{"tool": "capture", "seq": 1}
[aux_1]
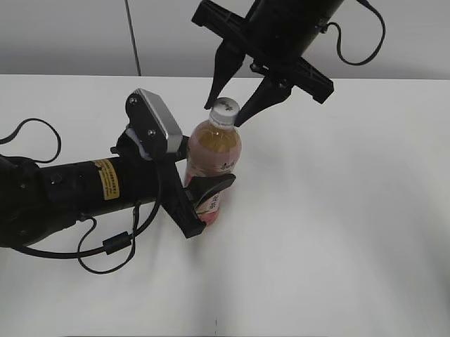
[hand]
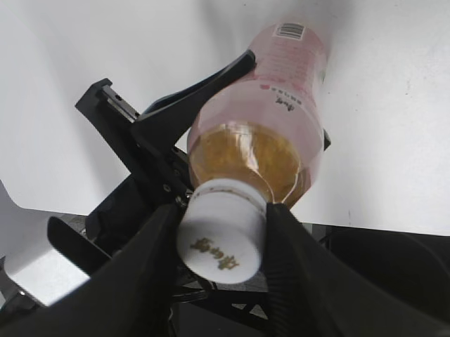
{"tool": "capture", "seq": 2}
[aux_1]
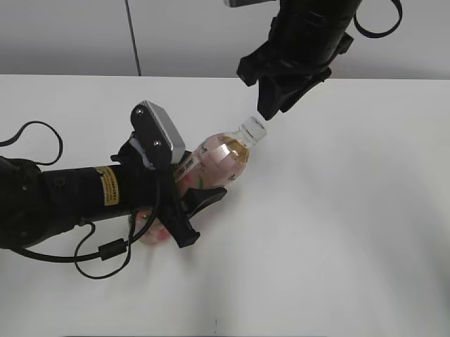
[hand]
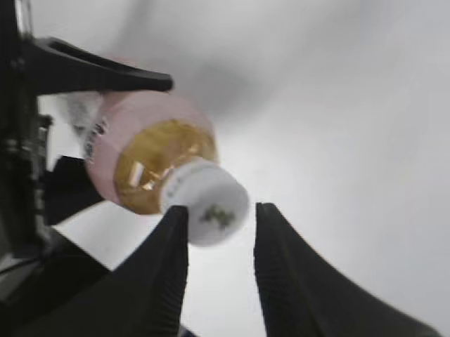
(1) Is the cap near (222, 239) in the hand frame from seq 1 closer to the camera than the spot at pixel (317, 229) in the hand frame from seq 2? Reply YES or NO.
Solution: YES.
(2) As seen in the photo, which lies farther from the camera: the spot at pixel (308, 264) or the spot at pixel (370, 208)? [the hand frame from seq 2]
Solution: The spot at pixel (370, 208).
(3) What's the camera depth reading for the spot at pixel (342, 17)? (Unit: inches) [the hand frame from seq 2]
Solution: Roughly 10.9in.
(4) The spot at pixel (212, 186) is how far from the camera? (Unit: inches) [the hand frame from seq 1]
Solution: Roughly 4.6in.
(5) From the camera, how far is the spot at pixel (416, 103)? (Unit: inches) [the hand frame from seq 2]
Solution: Roughly 11.1in.
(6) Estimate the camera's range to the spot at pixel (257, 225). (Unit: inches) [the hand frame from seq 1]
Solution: Roughly 4.2in.
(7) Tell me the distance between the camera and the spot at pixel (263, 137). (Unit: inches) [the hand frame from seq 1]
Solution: Roughly 5.2in.
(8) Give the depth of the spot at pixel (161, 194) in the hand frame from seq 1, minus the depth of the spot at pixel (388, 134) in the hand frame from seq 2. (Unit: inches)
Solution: -3.5in.
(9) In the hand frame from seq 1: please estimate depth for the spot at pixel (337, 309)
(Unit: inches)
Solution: Roughly 2.5in.
